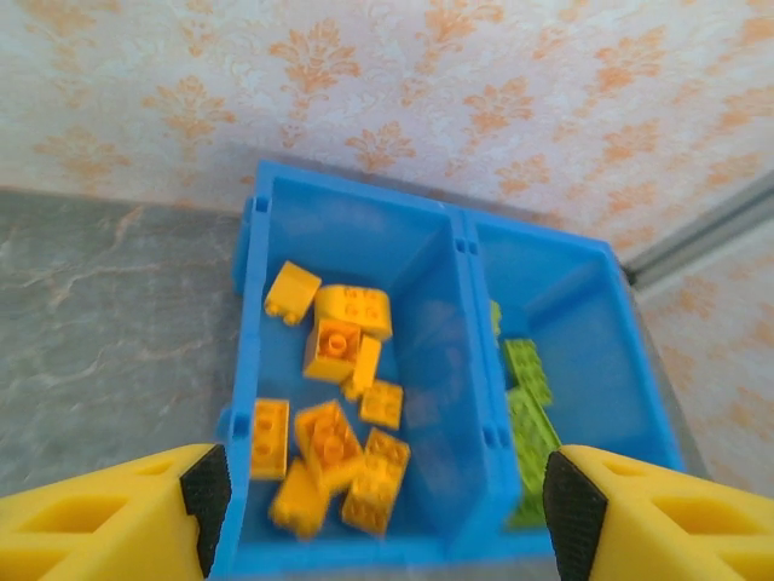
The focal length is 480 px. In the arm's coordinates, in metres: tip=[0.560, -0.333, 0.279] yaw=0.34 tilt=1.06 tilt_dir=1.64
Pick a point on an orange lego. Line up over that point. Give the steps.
Orange lego: at (270, 418)
Going straight down, the gripper lands at: (237, 533)
Offset right in the image ≈ 0.021 m
Offset up in the image ≈ 0.074 m
Image right, in the arm's axes = (cos(yaw), sin(yaw)) = (cos(0.34), sin(0.34)) = (0.943, 0.333)
Image up, in the arm's axes = (-sin(yaw), cos(yaw)) = (-0.333, 0.943)
Move = offset right × image right + offset up × image up = 0.021 × (0.943, 0.333) + 0.074 × (-0.333, 0.943) = (-0.005, 0.077) m
New position = tip + move = (0.560, -0.333) + (-0.005, 0.077) = (0.555, -0.256) m
Length of the move = √((-0.005)² + 0.077²) = 0.077 m
Already lined up (within 0.02 m)? 0.077 ≥ 0.02, so no
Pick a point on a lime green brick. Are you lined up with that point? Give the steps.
Lime green brick: at (525, 366)
Going straight down, the gripper lands at: (237, 533)
Offset right in the image ≈ 0.253 m
Offset up in the image ≈ 0.152 m
Image right, in the arm's axes = (cos(yaw), sin(yaw)) = (cos(0.34), sin(0.34)) = (0.943, 0.333)
Image up, in the arm's axes = (-sin(yaw), cos(yaw)) = (-0.333, 0.943)
Move = offset right × image right + offset up × image up = 0.253 × (0.943, 0.333) + 0.152 × (-0.333, 0.943) = (0.188, 0.228) m
New position = tip + move = (0.560, -0.333) + (0.188, 0.228) = (0.748, -0.105) m
Length of the move = √(0.188² + 0.228²) = 0.296 m
Lined up (within 0.02 m)? 0.296 ≥ 0.02, so no
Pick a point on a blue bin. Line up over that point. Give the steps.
Blue bin: at (442, 257)
Going straight down, the gripper lands at: (237, 533)
Offset right in the image ≈ 0.120 m
Offset up in the image ≈ 0.188 m
Image right, in the arm's axes = (cos(yaw), sin(yaw)) = (cos(0.34), sin(0.34)) = (0.943, 0.333)
Image up, in the arm's axes = (-sin(yaw), cos(yaw)) = (-0.333, 0.943)
Move = offset right × image right + offset up × image up = 0.120 × (0.943, 0.333) + 0.188 × (-0.333, 0.943) = (0.051, 0.217) m
New position = tip + move = (0.560, -0.333) + (0.051, 0.217) = (0.611, -0.116) m
Length of the move = √(0.051² + 0.217²) = 0.223 m
Already lined up (within 0.02 m)? 0.223 ≥ 0.02, so no
